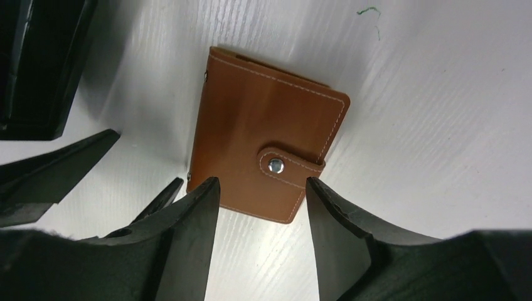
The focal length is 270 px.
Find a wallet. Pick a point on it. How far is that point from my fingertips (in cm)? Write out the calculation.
Where the fingertips would meet: pixel (261, 182), depth ≈ 15.0 cm
Wallet: pixel (272, 113), depth ≈ 15.1 cm
Forward = object depth - fingertip depth = 15.1 - 15.0 = 0.1 cm
Right of the fingertips ≈ 0.6 cm
Down from the fingertips ≈ -3.8 cm
Total distance = √(forward² + right² + down²) = √(0.1² + 0.6² + (-3.8)²) = 3.8 cm
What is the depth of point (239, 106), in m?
0.153
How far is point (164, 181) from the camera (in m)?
0.212
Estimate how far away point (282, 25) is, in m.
0.141
